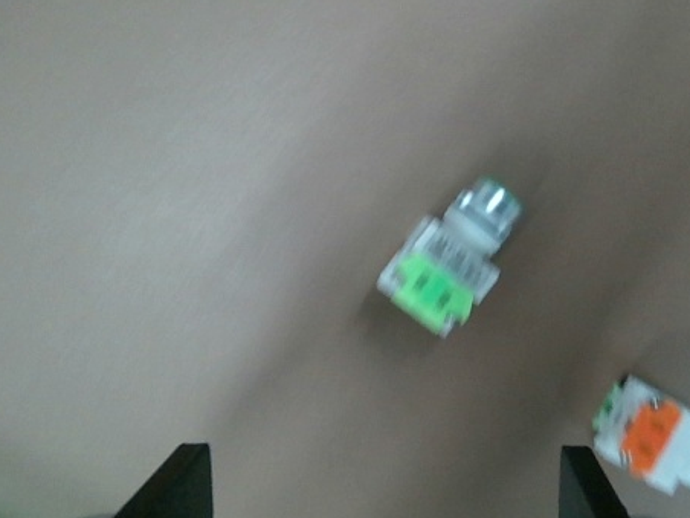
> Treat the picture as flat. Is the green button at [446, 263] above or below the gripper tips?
above
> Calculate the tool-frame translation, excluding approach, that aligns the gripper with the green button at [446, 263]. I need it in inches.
0.8 inches to the right / 1.7 inches up
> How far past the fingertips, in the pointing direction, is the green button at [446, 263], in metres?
approx. 0.089 metres
